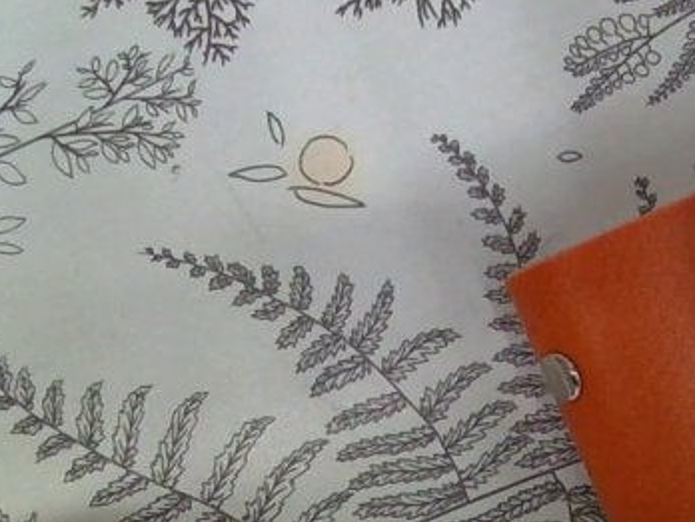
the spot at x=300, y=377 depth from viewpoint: 10.8cm.
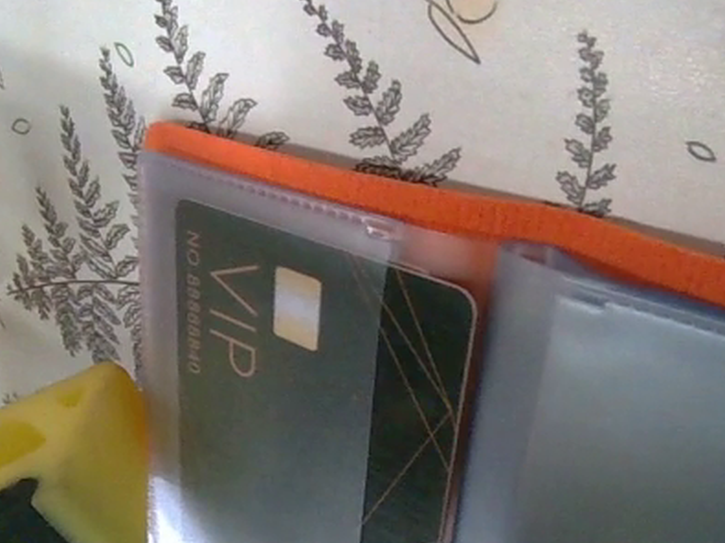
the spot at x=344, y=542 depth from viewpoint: 11.9cm.
